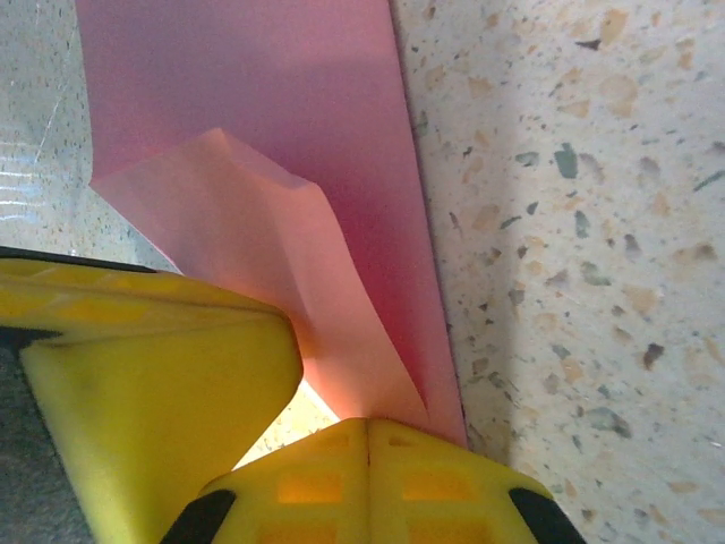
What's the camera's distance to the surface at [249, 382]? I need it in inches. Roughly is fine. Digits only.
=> 3
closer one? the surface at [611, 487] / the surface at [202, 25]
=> surface at [611, 487]
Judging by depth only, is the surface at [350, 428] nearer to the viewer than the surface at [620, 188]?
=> No.
